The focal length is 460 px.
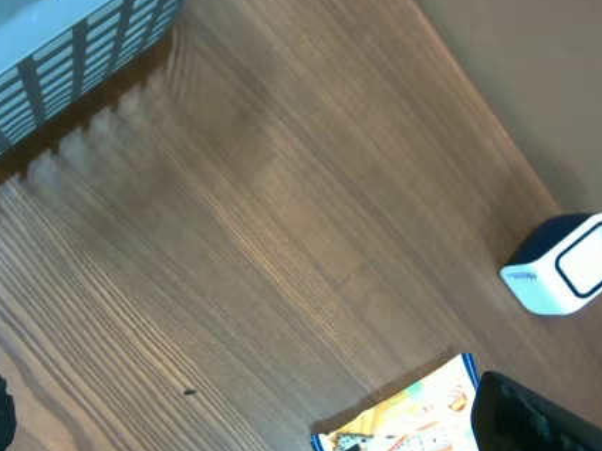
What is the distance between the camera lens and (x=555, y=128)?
62.7cm

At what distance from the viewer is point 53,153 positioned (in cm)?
41.9

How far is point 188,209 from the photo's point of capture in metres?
0.471

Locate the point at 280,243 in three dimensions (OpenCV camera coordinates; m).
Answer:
(-0.024, 0.020, 0.512)

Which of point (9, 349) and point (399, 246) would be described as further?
point (399, 246)

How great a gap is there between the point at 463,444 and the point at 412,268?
233 millimetres

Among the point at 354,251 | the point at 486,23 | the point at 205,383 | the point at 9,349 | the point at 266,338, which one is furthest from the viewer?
the point at 486,23

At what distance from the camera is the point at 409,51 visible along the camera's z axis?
0.599 meters

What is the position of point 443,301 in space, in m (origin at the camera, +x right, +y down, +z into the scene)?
(0.175, 0.095, 0.597)

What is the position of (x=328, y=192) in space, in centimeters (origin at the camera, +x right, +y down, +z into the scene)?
(3.0, -3.8, 54.0)

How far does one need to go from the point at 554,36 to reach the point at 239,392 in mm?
523

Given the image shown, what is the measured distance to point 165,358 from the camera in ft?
1.485

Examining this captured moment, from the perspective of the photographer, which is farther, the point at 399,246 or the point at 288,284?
the point at 399,246

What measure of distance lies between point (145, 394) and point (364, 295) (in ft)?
0.877

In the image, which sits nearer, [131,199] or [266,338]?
[131,199]

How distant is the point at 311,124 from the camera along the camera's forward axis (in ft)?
1.759

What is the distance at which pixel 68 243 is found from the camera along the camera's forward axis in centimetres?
42.0

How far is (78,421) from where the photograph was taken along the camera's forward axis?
415 mm

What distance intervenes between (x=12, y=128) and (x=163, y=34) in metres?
0.201

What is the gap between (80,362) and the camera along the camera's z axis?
419 mm

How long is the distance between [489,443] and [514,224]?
609mm

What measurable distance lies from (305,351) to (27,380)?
0.285 m

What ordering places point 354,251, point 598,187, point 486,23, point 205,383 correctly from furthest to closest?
point 598,187
point 486,23
point 354,251
point 205,383
